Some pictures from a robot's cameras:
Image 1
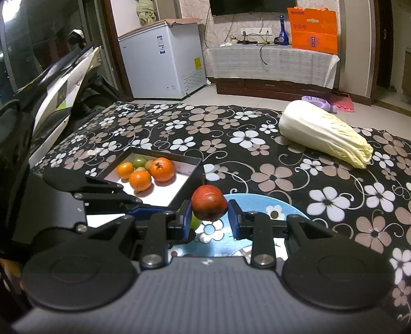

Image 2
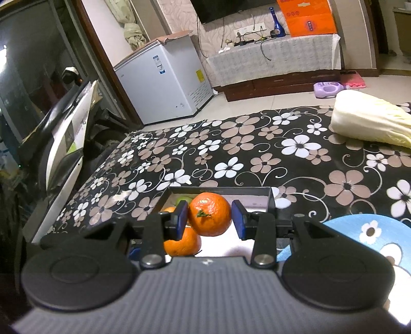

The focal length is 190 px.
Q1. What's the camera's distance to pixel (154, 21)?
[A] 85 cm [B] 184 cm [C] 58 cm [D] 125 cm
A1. B

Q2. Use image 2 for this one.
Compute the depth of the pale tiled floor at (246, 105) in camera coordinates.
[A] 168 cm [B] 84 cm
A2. A

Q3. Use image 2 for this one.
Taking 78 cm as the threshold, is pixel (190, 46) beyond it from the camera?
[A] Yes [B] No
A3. A

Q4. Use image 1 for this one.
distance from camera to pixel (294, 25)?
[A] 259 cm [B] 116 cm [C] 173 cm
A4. B

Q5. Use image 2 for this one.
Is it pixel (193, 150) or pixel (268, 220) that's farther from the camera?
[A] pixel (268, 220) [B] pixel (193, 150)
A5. B

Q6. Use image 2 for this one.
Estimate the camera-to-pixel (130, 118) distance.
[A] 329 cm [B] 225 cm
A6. B

